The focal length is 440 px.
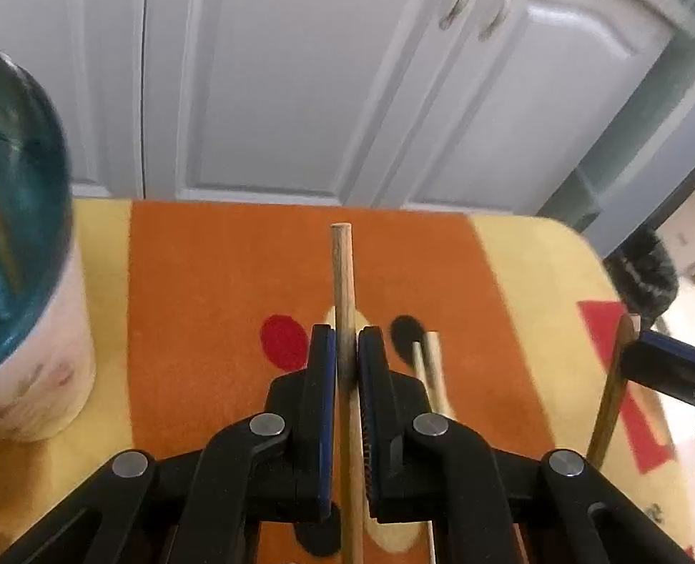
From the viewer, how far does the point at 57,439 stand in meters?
0.181

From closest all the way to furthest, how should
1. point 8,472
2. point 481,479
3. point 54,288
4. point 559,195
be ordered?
point 481,479 < point 54,288 < point 8,472 < point 559,195

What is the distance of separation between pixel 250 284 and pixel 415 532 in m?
0.176

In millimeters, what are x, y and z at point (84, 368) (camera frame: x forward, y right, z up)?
(174, -120, -43)

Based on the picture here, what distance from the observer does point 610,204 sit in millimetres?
842

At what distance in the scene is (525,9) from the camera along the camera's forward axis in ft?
1.730

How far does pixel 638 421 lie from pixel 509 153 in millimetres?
642

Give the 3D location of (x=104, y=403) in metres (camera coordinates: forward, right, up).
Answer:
(0.201, -0.126, -0.067)

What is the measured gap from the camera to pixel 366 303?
0.285 meters

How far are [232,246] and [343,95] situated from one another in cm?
44.8

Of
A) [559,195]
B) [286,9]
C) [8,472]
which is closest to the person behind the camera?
[8,472]

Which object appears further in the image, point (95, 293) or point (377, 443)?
point (95, 293)

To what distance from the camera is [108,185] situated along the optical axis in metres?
0.697

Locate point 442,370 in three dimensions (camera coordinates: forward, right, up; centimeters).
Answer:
(27.4, 6.0, -5.7)

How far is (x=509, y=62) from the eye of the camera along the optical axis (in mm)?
616

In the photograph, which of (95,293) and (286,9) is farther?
(286,9)

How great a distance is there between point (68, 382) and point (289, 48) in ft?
1.749

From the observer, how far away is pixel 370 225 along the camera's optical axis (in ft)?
1.056

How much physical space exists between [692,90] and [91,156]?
113.0 cm

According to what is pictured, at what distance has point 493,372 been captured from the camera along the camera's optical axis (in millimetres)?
286

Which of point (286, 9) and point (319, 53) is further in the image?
point (319, 53)

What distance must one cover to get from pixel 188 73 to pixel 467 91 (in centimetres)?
44.4

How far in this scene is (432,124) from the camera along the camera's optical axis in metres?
0.718
